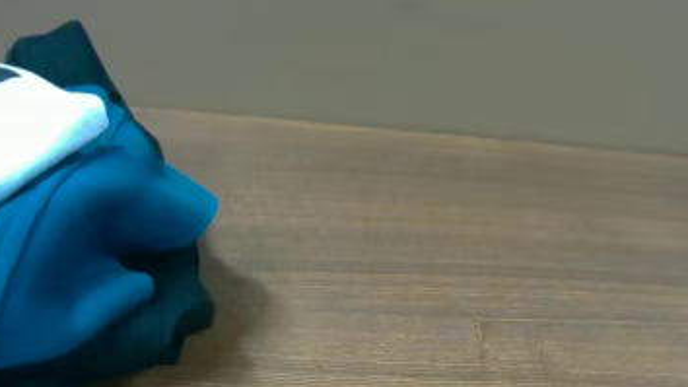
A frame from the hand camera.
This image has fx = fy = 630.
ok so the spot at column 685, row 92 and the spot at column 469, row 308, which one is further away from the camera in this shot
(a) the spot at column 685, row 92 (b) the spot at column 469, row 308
(a) the spot at column 685, row 92
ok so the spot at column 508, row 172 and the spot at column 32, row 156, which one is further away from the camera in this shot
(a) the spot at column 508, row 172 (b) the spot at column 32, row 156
(a) the spot at column 508, row 172
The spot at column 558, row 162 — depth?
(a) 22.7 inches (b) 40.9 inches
(a) 22.7 inches
